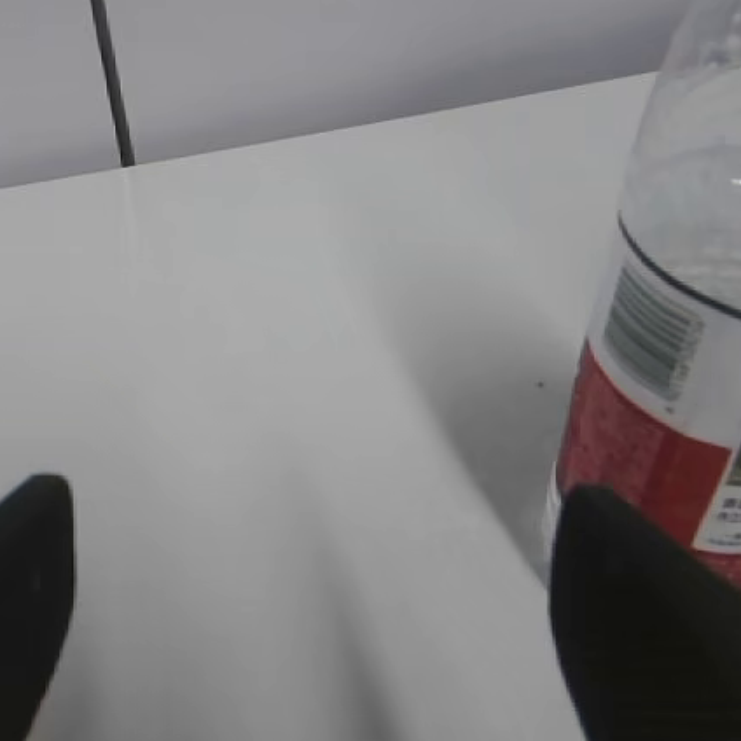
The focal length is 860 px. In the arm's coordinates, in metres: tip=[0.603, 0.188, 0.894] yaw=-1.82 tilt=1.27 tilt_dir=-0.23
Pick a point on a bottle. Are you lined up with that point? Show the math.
Bottle: pixel (719, 404)
Where the gripper would land if it went straight down: below the picture
Offset right in the picture ~ 0.076 m
Offset up in the picture ~ 0.048 m
Picture right, in the arm's axes = (cos(yaw), sin(yaw)) = (cos(-1.82), sin(-1.82)) = (-0.247, -0.969)
Picture up, in the arm's axes = (-sin(yaw), cos(yaw)) = (0.969, -0.247)
Move = offset right * picture right + offset up * picture up = 0.076 * (-0.247, -0.969) + 0.048 * (0.969, -0.247) = (0.028, -0.086) m
New position = tip + move = (0.603, 0.188) + (0.028, -0.086) = (0.631, 0.102) m
Length of the move = sqrt(0.028**2 + (-0.086)**2) = 0.090 m
Lined up (within 0.02 m)? 0.090 >= 0.02, so no
